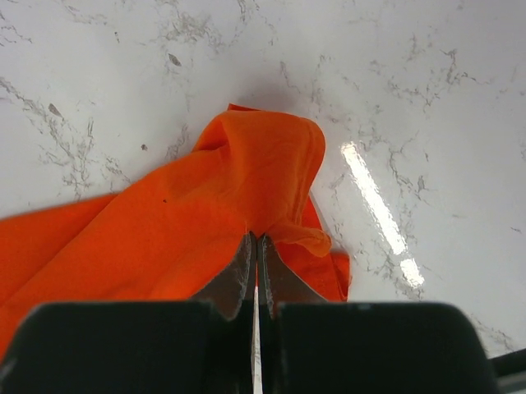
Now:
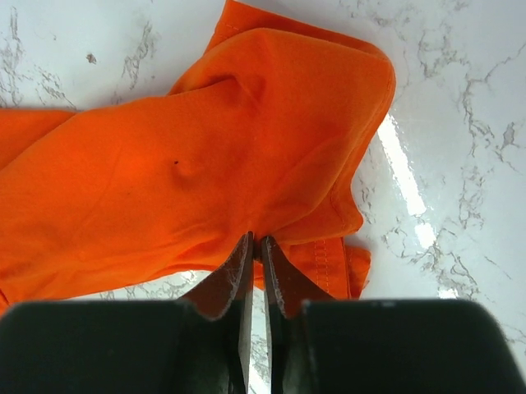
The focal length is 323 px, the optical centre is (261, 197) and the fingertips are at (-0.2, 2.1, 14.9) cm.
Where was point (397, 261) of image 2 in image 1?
[365, 273]
